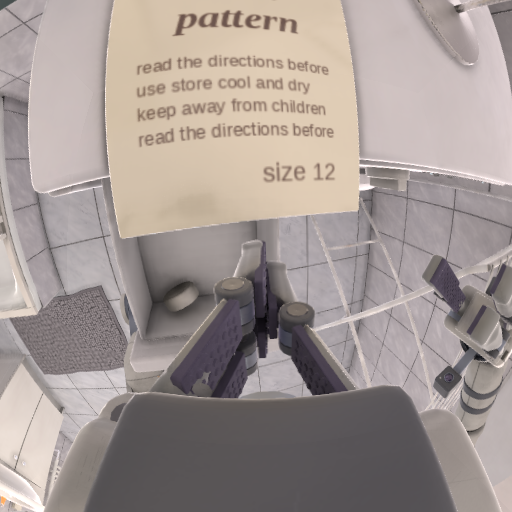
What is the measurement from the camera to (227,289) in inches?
3.39

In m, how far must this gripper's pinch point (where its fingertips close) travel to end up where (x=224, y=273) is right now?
0.14

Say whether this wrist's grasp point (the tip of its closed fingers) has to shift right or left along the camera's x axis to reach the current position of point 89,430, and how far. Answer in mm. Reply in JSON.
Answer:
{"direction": "left", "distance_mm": 38}

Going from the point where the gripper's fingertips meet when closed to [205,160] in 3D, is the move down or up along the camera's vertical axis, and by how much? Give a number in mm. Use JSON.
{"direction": "up", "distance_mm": 64}

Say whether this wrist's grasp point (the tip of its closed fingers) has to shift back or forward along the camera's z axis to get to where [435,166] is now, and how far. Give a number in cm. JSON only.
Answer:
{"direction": "forward", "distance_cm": 3.3}

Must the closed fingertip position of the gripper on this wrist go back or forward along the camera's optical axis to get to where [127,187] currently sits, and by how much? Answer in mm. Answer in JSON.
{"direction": "back", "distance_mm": 28}

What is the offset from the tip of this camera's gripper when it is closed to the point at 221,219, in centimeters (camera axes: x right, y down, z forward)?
(-2.3, -3.6, -1.0)

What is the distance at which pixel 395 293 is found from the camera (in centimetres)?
106.1

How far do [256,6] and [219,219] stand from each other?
0.419ft

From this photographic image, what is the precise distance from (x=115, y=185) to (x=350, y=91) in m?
0.14

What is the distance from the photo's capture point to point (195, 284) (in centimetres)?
26.5

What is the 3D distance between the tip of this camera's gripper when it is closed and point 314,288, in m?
1.14

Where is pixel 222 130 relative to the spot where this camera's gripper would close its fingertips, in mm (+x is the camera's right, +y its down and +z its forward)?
(-22, -79, -26)

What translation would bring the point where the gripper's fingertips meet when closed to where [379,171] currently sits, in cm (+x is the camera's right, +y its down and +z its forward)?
(12.3, -10.5, 8.5)

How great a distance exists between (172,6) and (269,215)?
0.13 meters

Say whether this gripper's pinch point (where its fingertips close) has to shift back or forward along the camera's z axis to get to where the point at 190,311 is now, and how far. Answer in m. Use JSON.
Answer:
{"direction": "forward", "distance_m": 0.110}

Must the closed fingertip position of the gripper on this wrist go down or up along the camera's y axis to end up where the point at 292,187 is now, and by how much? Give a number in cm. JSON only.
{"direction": "up", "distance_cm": 5.4}

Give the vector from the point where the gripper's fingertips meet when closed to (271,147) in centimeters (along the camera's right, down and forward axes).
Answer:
(0.3, -7.3, -1.7)

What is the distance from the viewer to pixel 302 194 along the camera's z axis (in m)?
0.13

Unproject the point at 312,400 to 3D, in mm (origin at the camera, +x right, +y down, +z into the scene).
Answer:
(5, 14, 20)
